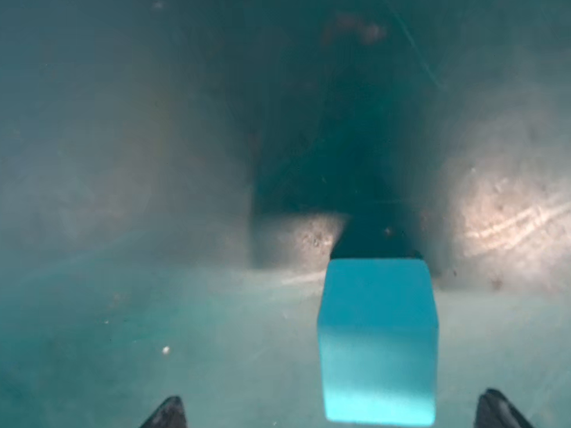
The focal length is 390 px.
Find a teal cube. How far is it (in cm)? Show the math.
Location: (377, 322)
Edge pixels: (318, 342), (437, 342)
Size in pixels = 437 - 318 = 119 px
Real size: about 2.8 cm
Depth = focal length * real size / size in pixels = 390 * 2.8 / 119 = 9.2 cm
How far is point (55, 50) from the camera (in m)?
0.11
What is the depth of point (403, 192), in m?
0.11
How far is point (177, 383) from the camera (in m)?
0.15
